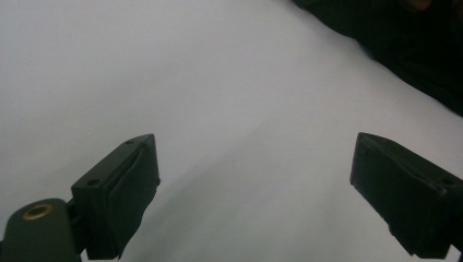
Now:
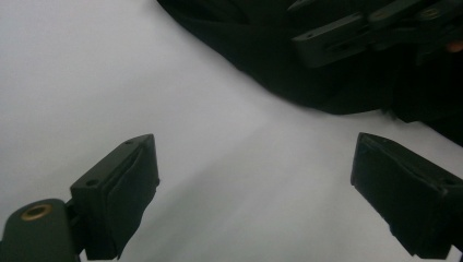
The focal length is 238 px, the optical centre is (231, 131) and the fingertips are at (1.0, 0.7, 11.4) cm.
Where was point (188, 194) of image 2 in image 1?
[188, 191]
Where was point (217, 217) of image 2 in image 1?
[216, 213]
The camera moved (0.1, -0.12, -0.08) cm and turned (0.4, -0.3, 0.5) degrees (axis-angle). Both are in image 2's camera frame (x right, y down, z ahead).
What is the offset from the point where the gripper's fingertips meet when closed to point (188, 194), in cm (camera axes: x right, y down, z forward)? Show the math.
Match in image 1: (188, 191)
Lens distortion: small
Without the rotation = (188, 191) rotated by (-0.4, 0.3, -0.5) degrees = (190, 193)
Shift in x = 190 - 188 = 2 px, too small to triangulate
Depth by eye ~ 13.4 cm
Right of the camera = (x - centre x) * depth / focal length = (188 - 231) * 13.4 / 238 = -2.4 cm
Down from the camera = (y - centre y) * depth / focal length = (194 - 131) * 13.4 / 238 = 3.5 cm
Offset = (right, down, depth) - fingertips = (-2.4, 3.5, 13.4) - (1.0, 0.7, 11.4) = (-3.4, 2.8, 2.0) cm
Is that point where the fingertips would close? no
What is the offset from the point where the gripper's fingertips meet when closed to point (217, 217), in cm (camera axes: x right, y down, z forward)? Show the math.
Match in image 1: (216, 213)
Lens distortion: small
Without the rotation = (216, 213) rotated by (-0.4, 0.3, -0.5) degrees = (218, 215)
Shift in y = 215 - 217 = -2 px, too small to triangulate
Depth by eye ~ 13.0 cm
Right of the camera = (x - centre x) * depth / focal length = (217 - 231) * 13.0 / 238 = -0.8 cm
Down from the camera = (y - centre y) * depth / focal length = (217 - 131) * 13.0 / 238 = 4.7 cm
Offset = (right, down, depth) - fingertips = (-0.8, 4.7, 13.0) - (1.0, 0.7, 11.4) = (-1.8, 4.0, 1.6) cm
Is that point where the fingertips would close? no
